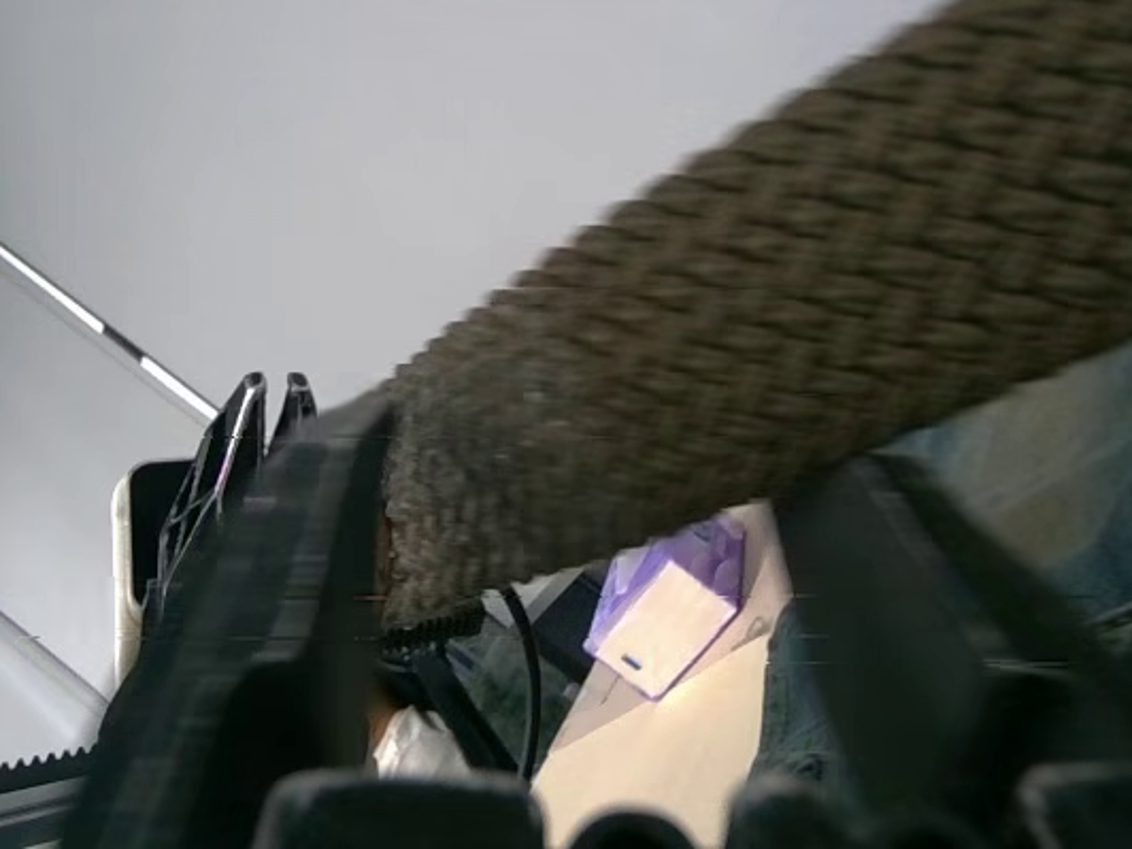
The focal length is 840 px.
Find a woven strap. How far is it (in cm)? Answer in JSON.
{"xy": [964, 215], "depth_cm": 7.1}
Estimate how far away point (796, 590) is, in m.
0.092
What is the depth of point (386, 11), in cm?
96.0
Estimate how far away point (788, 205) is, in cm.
7.6
